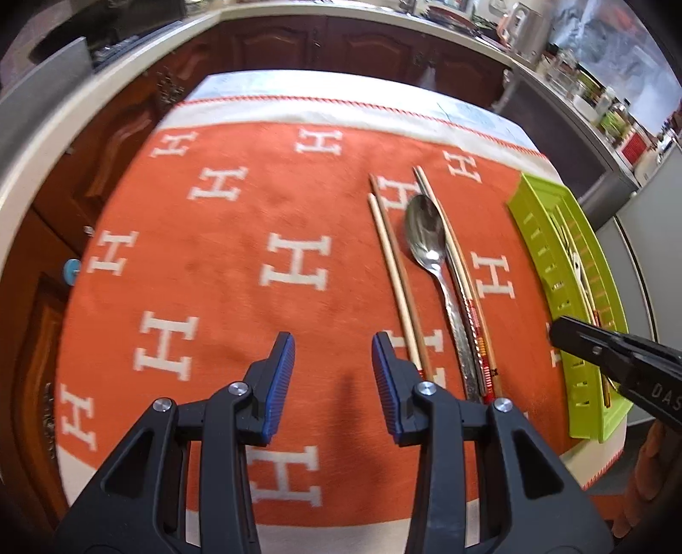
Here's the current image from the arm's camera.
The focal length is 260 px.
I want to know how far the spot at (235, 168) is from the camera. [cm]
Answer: 23.2
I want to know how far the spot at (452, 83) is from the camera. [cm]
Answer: 76.1
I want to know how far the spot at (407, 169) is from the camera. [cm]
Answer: 25.9
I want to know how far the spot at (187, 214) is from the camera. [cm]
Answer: 20.1
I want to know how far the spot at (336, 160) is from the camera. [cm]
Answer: 25.1
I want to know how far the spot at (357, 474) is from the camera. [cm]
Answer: 12.8
